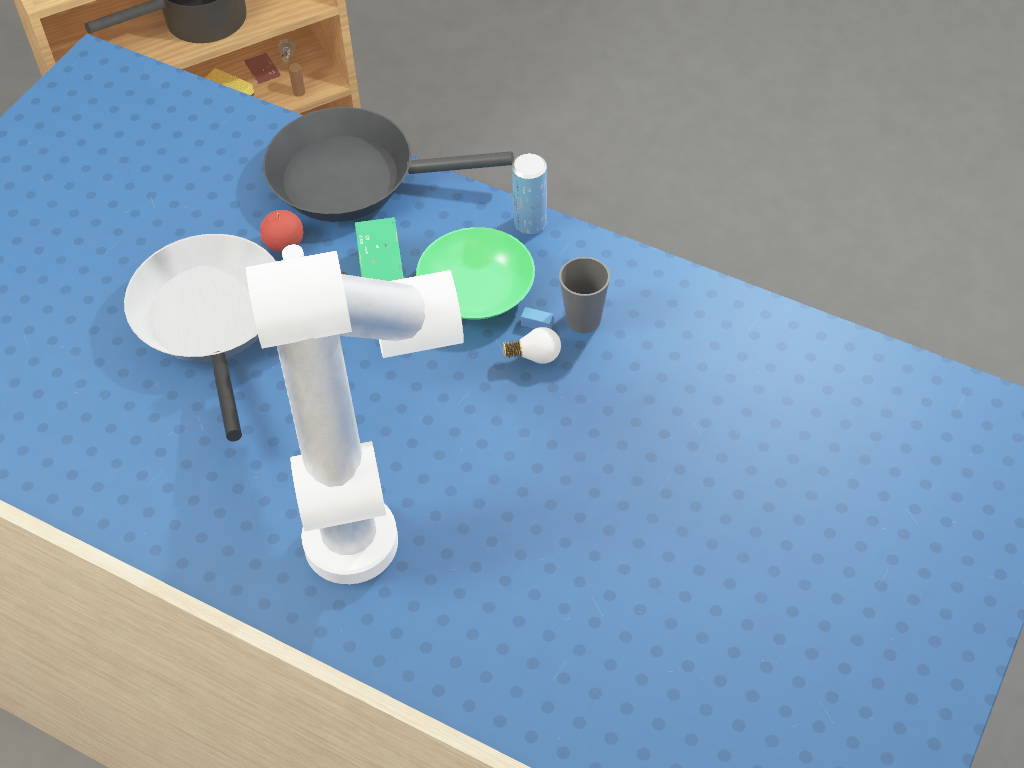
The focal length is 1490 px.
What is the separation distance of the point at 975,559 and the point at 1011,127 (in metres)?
2.075

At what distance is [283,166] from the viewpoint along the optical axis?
244.9cm

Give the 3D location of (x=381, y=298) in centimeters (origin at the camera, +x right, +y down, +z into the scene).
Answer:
(-15.9, -10.4, 181.5)

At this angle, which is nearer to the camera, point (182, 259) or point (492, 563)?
point (492, 563)

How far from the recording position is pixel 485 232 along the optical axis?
231.5 cm

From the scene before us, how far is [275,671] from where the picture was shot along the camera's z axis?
1.872m

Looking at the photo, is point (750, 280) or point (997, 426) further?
point (750, 280)

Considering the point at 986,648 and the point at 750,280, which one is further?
the point at 750,280

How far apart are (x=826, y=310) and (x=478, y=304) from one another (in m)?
1.395

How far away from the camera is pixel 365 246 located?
7.435ft

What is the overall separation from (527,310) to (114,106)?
0.855m

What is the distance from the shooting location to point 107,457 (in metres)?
2.132

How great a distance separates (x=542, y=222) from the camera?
7.692ft

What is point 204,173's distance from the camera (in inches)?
96.77

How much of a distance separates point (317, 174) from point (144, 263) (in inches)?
13.07

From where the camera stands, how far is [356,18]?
13.360 feet

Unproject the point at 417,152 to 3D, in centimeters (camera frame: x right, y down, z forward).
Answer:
(-23.9, -58.5, 376.6)
